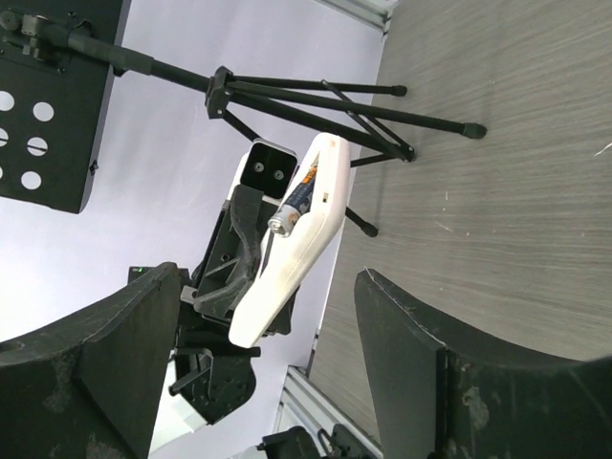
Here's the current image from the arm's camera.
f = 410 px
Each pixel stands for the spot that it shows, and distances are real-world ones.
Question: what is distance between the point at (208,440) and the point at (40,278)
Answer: 42.4 cm

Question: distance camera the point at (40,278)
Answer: 64.2 cm

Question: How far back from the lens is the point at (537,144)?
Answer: 44.0 cm

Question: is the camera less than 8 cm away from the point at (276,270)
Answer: No

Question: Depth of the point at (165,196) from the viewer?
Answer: 71.6 cm

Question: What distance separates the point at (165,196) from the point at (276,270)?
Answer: 58.8 cm

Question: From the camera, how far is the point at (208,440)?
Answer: 76.7 cm

